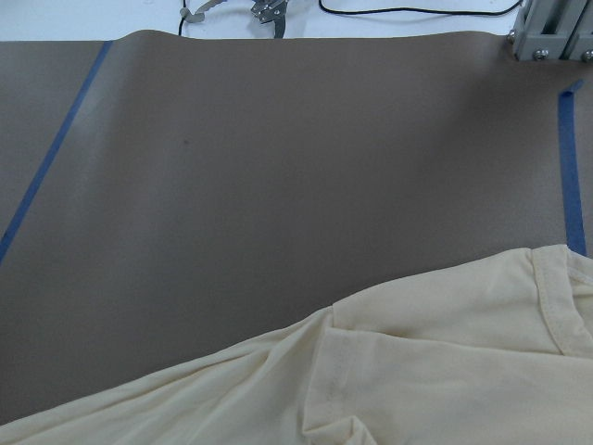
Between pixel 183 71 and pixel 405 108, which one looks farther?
pixel 183 71

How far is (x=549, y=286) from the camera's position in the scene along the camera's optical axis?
24.5cm

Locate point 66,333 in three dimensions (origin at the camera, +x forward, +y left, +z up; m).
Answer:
(0.287, 0.155, -0.075)

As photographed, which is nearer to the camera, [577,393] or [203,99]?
[577,393]

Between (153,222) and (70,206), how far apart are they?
75 millimetres

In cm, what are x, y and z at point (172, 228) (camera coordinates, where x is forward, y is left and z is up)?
(31.2, 9.1, -0.5)

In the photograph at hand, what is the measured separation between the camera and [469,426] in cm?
22.3

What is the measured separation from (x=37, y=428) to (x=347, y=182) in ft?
0.82

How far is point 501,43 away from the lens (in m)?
0.34

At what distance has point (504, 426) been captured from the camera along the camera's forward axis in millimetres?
220

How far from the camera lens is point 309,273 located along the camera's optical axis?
0.913 feet

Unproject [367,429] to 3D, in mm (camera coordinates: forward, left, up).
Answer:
(231, -38, -112)

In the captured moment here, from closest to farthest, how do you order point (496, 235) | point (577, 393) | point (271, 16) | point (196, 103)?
point (577, 393)
point (496, 235)
point (196, 103)
point (271, 16)

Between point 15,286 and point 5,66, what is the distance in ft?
0.84

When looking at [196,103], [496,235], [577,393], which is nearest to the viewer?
[577,393]

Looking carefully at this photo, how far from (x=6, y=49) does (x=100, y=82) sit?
5.54 inches

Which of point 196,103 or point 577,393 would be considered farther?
point 196,103

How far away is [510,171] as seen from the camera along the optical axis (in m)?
0.29

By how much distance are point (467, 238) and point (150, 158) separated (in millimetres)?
245

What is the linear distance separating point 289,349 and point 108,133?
0.802 feet

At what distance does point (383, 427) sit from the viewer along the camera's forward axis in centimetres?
22.9

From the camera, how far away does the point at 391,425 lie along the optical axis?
0.753ft

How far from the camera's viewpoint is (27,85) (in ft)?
1.35
